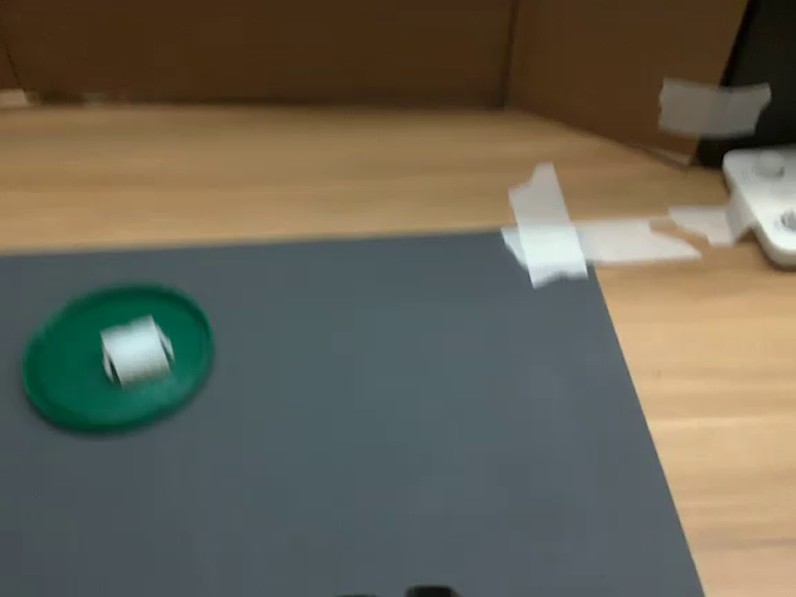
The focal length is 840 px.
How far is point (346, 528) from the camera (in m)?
0.344
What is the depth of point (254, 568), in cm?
33.3
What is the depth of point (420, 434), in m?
0.375
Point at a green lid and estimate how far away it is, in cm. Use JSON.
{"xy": [69, 387], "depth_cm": 39.0}
